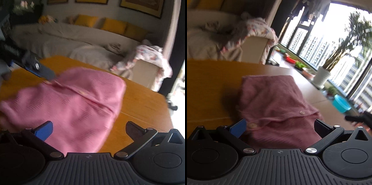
Question: what is distance of the surface at (53, 12) to the camera
Give it in feet.
Answer: 6

Question: Out of the surface at (125, 27) and the counter located at (140, 101), which one is the farther away?
Answer: surface at (125, 27)

Question: The surface at (94, 19) and the surface at (170, 127): which of them is farther from the lens?
Answer: surface at (94, 19)

Question: What margin of depth does the surface at (22, 25) have over the surface at (171, 155)? Give it in feet.
Answer: 5

Question: distance from camera to the surface at (178, 103)? Give it in feet.
Answer: 6

